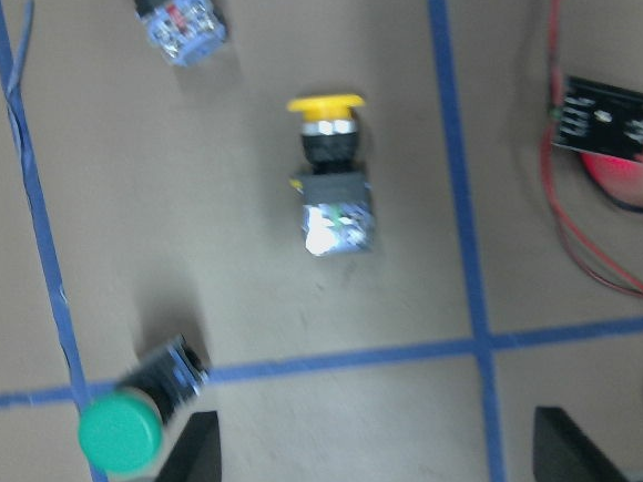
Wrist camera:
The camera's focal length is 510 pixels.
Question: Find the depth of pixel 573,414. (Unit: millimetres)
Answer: 300 mm

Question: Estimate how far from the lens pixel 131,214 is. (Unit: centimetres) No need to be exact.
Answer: 30 cm

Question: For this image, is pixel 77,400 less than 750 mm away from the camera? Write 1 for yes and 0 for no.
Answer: 1

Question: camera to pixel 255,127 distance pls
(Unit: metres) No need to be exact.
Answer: 0.29 m

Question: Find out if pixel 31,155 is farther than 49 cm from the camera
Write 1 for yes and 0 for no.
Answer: 0

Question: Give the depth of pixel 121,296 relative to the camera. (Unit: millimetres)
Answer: 304 mm

